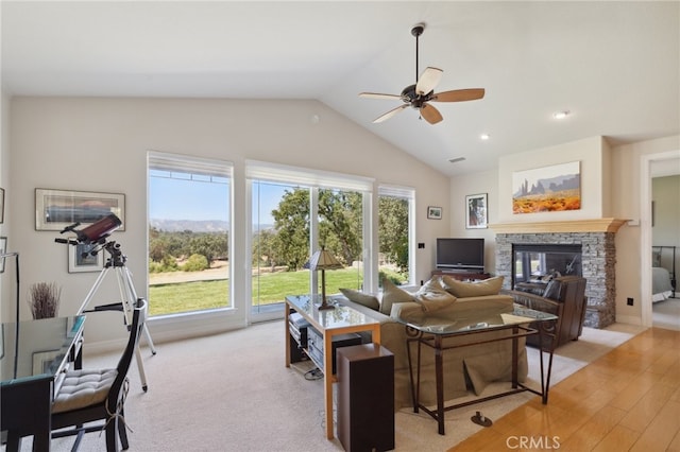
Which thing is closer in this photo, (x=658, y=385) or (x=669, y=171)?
(x=658, y=385)

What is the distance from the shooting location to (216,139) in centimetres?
408

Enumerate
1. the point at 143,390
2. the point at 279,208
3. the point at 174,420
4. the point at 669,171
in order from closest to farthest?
the point at 174,420 < the point at 143,390 < the point at 279,208 < the point at 669,171

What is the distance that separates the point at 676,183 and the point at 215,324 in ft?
31.1

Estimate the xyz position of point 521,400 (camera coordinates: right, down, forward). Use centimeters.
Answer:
(138, 133, 232)

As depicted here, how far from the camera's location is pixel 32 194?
304 centimetres

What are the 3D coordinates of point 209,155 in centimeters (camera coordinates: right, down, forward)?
(-173, -94, 403)

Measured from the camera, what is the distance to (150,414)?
2.18 metres

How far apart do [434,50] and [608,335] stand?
4.12 meters

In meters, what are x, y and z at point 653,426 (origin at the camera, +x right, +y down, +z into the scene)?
(2.09, 1.33, 2.02)

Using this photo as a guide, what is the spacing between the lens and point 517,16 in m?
2.87

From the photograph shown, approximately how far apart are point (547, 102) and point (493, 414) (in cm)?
376

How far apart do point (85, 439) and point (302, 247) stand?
10.8 ft

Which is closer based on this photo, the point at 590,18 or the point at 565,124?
the point at 590,18

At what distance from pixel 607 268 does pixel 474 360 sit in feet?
10.9

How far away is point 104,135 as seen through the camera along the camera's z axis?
3.38m

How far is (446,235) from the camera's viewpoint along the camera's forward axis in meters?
6.74

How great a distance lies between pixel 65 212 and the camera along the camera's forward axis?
10.4 feet

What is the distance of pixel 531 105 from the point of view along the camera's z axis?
4020 mm

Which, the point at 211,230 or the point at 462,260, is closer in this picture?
the point at 211,230

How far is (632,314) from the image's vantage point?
437cm

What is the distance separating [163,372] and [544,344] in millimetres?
3829

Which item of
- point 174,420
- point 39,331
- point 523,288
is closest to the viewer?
point 39,331
